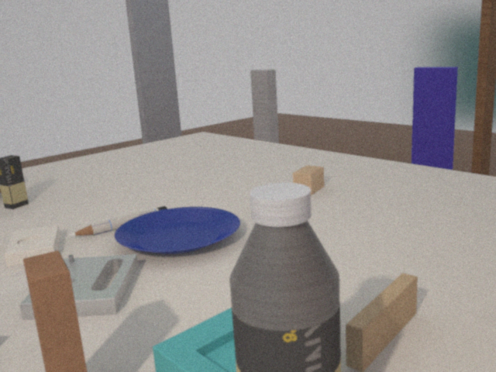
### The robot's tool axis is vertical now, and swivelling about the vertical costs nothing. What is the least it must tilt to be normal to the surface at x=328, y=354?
about 90 deg

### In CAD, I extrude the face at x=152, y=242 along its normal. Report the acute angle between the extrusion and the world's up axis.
about 0 deg

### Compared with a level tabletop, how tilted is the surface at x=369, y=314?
about 0 deg

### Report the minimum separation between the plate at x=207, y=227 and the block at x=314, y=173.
about 14 cm

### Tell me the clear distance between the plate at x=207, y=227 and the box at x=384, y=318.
about 21 cm

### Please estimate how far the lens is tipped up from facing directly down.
about 74 deg

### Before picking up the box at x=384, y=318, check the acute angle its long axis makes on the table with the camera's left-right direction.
about 51 deg

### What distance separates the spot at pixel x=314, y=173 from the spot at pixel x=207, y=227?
about 20 cm

